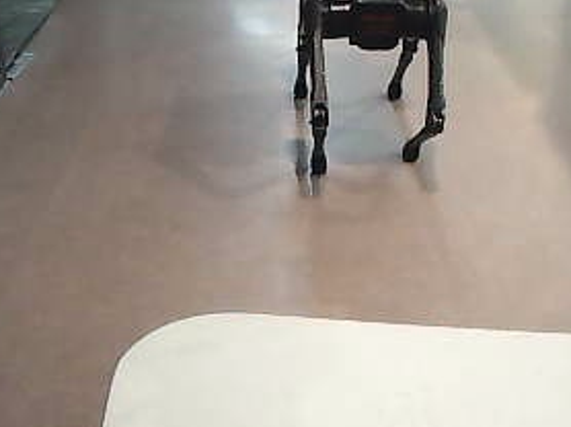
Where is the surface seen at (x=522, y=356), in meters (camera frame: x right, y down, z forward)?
(0.103, 0.062, 0.408)

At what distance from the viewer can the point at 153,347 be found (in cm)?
41.6

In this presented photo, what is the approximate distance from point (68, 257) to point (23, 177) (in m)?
0.432

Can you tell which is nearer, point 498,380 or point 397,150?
point 498,380

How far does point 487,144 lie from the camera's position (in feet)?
8.277

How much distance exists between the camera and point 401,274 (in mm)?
1957

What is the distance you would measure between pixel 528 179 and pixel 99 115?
1.230 meters

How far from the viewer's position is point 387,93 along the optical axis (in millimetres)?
2848

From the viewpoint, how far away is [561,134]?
257.5 centimetres

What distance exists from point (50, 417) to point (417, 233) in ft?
3.022

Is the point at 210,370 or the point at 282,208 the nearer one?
the point at 210,370

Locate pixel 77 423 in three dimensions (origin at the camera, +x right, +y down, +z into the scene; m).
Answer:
(-0.343, 0.346, 1.557)

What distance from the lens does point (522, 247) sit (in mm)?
2047

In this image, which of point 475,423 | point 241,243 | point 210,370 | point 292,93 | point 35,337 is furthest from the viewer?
point 292,93

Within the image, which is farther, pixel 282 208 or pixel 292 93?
pixel 292 93

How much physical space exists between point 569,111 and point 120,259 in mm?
1441

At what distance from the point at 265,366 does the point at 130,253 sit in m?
1.662

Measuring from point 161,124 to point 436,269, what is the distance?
1028 millimetres

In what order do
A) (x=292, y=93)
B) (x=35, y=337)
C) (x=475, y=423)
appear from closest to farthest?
(x=475, y=423) < (x=35, y=337) < (x=292, y=93)

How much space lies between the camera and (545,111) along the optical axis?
272.5 cm

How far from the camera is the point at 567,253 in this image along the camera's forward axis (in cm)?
201.8

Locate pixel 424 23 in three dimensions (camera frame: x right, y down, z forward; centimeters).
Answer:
(32.7, -44.8, 217.5)

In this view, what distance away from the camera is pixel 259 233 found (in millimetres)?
2110
